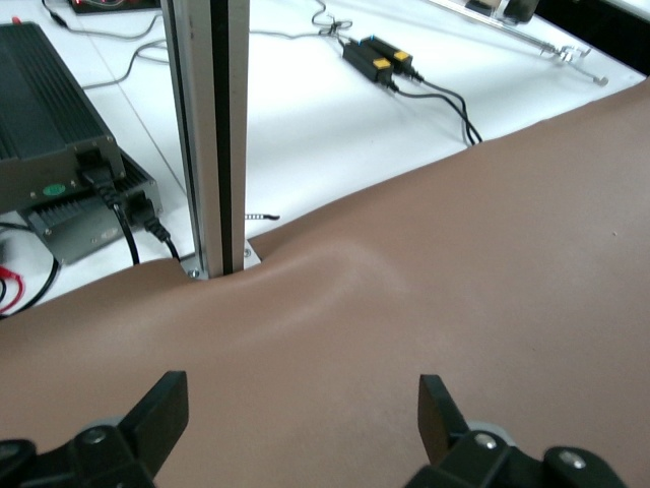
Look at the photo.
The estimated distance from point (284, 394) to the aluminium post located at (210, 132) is 0.233 metres.
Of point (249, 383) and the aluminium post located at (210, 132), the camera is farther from point (249, 383).
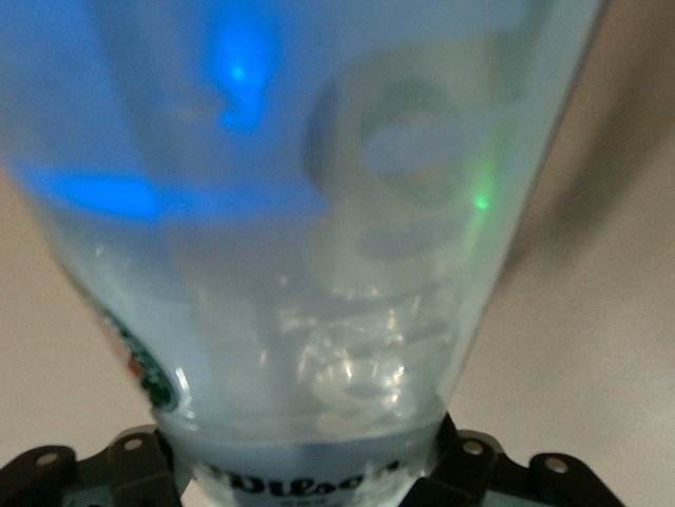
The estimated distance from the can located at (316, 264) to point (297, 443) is 0.045 metres.
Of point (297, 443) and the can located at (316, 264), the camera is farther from the can located at (316, 264).
